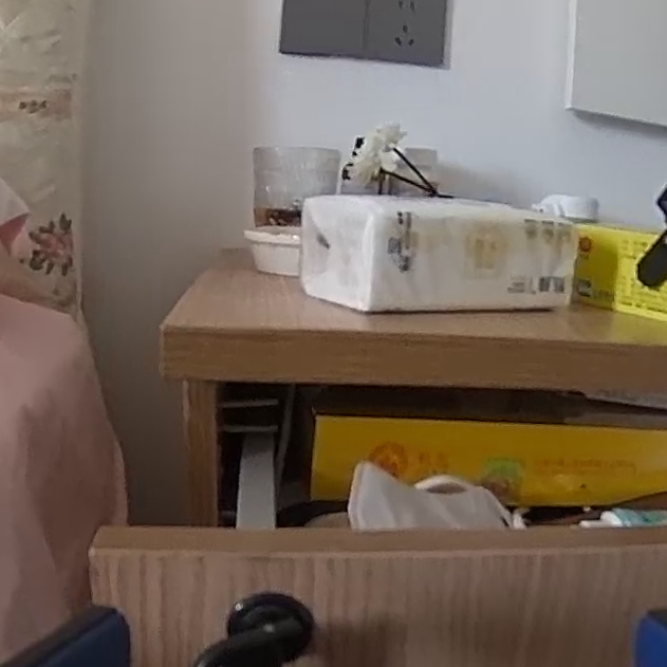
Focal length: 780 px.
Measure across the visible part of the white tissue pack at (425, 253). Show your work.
Real size ≈ 15.9 cm
Edges: (301, 253), (575, 253)
Size in the image = 575 − 301 = 274 px
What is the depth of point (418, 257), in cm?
39.3
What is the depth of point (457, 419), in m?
0.434
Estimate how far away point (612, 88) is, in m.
0.792
